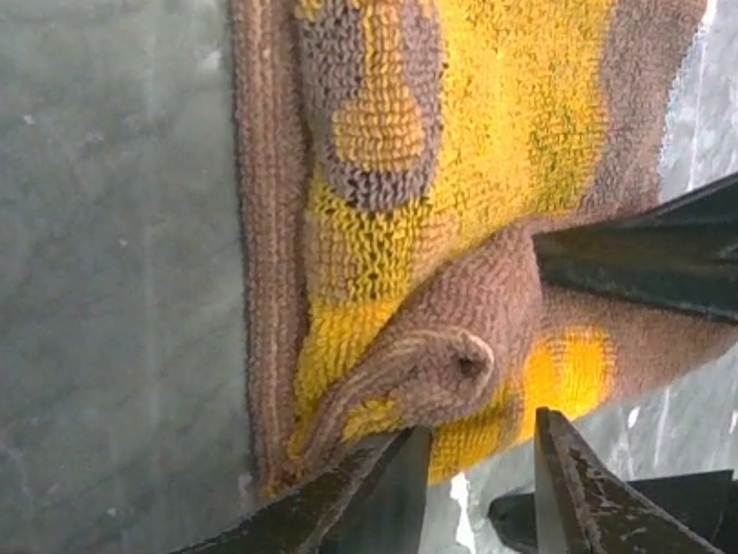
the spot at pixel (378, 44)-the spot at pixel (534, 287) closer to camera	spot at pixel (378, 44)
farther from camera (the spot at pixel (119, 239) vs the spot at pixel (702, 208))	spot at pixel (702, 208)
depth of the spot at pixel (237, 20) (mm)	124
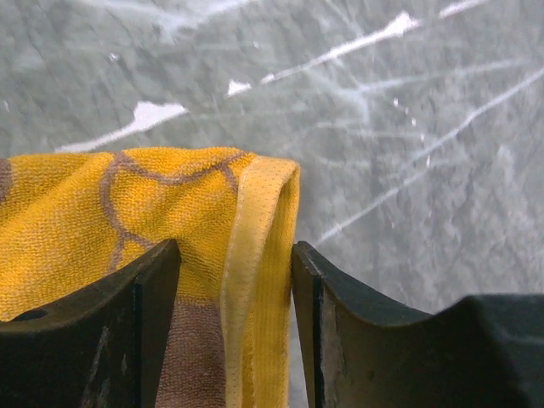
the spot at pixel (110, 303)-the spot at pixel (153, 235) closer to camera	spot at pixel (110, 303)
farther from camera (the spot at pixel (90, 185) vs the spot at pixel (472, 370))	spot at pixel (90, 185)
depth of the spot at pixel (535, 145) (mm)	201
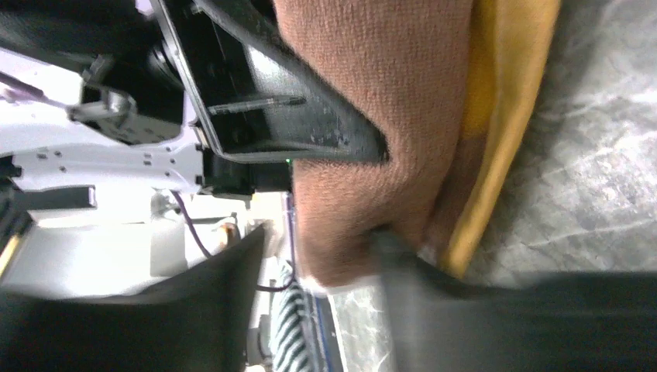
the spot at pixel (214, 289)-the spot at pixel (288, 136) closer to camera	spot at pixel (214, 289)
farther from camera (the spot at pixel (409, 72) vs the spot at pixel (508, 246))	spot at pixel (508, 246)
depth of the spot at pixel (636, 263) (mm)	81
